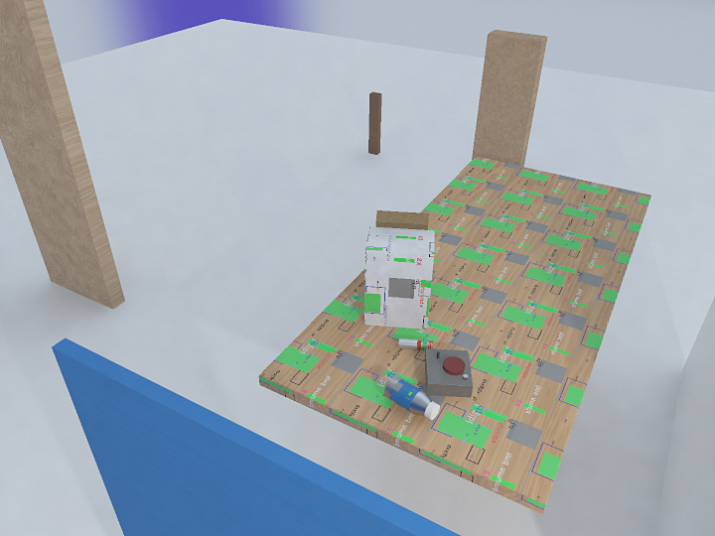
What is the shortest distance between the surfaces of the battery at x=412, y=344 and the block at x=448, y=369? Approximately 0.8 inches
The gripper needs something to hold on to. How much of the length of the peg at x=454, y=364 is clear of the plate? Approximately 0.4 inches
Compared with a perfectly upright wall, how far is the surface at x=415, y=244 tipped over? Approximately 90 degrees
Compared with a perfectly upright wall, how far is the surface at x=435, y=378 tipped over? Approximately 89 degrees
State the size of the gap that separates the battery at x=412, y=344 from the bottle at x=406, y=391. Approximately 4.2 inches
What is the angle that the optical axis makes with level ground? Approximately 35 degrees
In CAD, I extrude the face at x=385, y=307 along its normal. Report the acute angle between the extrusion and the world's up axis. Approximately 90 degrees
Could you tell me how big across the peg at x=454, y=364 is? Approximately 1.7 inches
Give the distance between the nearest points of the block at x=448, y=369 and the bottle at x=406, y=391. Approximately 0.8 inches
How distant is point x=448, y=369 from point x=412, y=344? Approximately 4.5 inches
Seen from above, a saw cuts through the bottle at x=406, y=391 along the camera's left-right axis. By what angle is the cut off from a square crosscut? Approximately 50 degrees
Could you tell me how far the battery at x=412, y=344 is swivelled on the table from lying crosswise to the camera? Approximately 6 degrees
